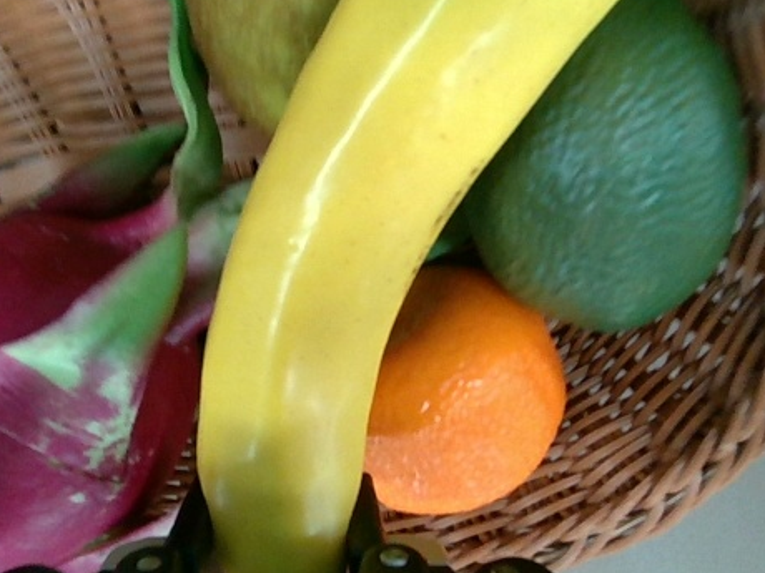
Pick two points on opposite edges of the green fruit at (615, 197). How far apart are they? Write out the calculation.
Actual span ≈ 6.4 cm
Edges: (533, 305), (724, 58)
Span in pixels = √((724 − 533)² + (305 − 58)²) = 312 px
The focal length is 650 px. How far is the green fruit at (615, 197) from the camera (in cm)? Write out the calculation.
Distance from the camera = focal length × actual span ÷ span in pixels = 650 × 6.4 ÷ 312 = 13.3 cm
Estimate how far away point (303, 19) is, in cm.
13.6
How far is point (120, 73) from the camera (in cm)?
20.2
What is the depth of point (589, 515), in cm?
18.2
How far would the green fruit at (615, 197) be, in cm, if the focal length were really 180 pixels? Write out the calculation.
Distance from the camera = focal length × actual span ÷ span in pixels = 180 × 6.4 ÷ 312 = 3.7 cm
